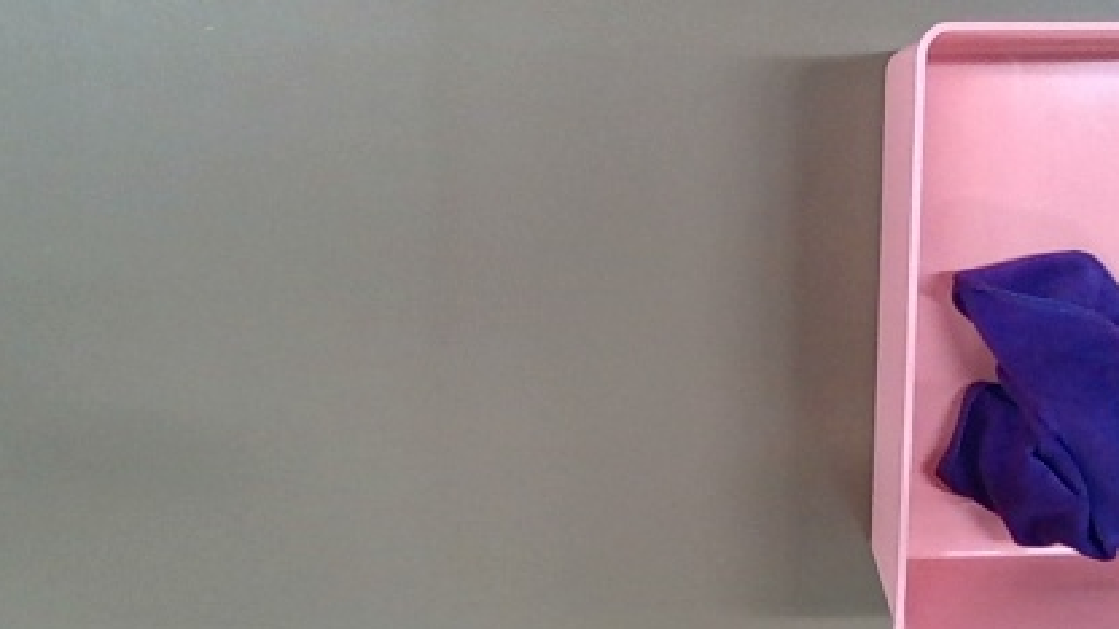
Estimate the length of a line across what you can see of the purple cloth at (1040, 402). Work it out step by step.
Physical size ~ 16.4 cm
Edge pixels: (1003, 265), (1082, 553)
Size in pixels = sqrt((1082 - 1003)**2 + (553 - 265)**2) = 299 px
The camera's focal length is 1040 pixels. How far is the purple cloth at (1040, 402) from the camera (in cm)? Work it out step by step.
Depth = focal length * physical size / size in pixels = 1040 * 16.4 / 299 = 57.0 cm
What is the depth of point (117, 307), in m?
0.59
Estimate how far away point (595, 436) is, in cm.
61.0
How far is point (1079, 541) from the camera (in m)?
0.57
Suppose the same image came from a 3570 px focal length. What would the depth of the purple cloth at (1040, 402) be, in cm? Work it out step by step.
Depth = focal length * physical size / size in pixels = 3570 * 16.4 / 299 = 195.8 cm
